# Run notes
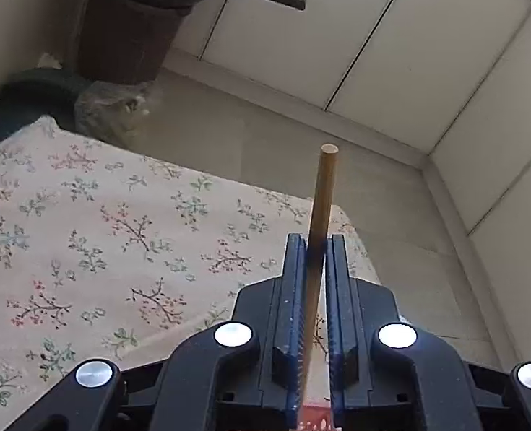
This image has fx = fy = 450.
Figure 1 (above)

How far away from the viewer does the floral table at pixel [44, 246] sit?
401 millimeters.
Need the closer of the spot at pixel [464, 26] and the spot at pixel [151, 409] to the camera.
The spot at pixel [151, 409].
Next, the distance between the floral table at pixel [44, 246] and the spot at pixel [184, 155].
651 millimeters.
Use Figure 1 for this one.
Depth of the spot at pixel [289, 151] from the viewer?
1229 millimeters.
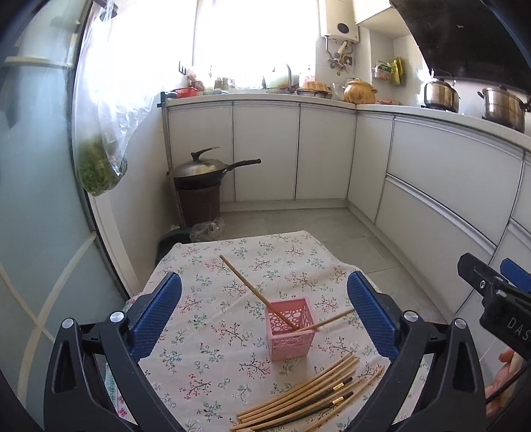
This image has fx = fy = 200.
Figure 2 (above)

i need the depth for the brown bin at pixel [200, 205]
1032 millimeters.
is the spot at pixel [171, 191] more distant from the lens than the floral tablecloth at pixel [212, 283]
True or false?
True.
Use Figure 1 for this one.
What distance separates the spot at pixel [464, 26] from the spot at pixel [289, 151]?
626 millimeters.
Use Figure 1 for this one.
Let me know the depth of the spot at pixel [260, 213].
564 millimeters.
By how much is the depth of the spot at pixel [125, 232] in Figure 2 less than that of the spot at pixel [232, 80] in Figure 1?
632 millimeters.
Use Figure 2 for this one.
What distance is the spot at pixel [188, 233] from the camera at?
933 millimeters.
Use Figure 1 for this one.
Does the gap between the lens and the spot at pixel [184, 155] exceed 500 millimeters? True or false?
True.
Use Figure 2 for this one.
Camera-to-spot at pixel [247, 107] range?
1068 millimeters.
